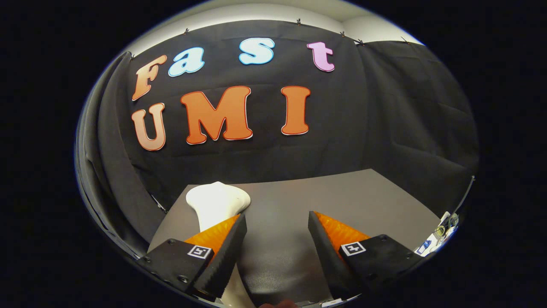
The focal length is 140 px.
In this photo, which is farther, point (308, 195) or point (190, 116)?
point (190, 116)

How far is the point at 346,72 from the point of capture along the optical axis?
29.07 inches

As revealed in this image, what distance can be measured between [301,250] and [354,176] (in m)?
0.305

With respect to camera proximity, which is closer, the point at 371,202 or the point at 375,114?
the point at 371,202

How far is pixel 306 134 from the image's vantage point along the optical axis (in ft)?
2.842

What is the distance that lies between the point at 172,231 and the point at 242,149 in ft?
2.153

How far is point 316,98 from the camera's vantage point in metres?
0.781

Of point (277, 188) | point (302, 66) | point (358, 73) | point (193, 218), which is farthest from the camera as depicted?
point (358, 73)

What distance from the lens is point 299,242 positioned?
0.181 meters

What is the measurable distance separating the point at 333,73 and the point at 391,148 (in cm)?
77.2

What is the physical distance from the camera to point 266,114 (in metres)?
0.751

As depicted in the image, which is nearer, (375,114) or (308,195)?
(308,195)

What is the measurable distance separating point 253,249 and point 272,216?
88 mm

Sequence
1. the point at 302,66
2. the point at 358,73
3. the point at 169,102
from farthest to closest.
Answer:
1. the point at 358,73
2. the point at 302,66
3. the point at 169,102

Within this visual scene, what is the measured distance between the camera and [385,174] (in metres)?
0.889

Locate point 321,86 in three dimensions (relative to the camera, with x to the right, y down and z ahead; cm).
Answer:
(27.7, -54.3, 75.0)

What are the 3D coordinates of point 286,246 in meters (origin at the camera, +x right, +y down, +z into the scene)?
(0.015, 0.152, 0.175)

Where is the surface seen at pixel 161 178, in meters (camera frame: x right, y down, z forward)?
(-0.736, 0.135, 0.658)

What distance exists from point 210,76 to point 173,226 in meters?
0.793

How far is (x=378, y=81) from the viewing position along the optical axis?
706 mm

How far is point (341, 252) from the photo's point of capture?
0.068m

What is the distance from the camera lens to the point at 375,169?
97.4 cm

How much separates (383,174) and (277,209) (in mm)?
1086
